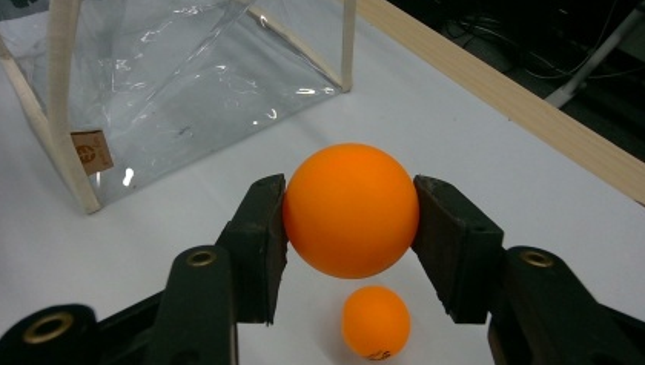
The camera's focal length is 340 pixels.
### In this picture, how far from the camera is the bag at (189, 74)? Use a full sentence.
From the viewpoint of this photo, the bag at (189, 74) is 32.7 centimeters away.

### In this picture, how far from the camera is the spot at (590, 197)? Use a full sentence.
From the viewpoint of this photo, the spot at (590, 197) is 28.6 centimeters away.

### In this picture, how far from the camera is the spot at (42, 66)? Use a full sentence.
From the viewpoint of this photo, the spot at (42, 66) is 30.6 centimeters away.

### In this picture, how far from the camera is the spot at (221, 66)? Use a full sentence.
From the viewpoint of this photo, the spot at (221, 66) is 33.9 centimeters away.

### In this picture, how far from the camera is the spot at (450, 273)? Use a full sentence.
From the viewpoint of this photo, the spot at (450, 273) is 7.4 centimeters away.

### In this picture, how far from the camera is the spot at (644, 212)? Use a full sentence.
From the viewpoint of this photo, the spot at (644, 212) is 28.1 centimeters away.

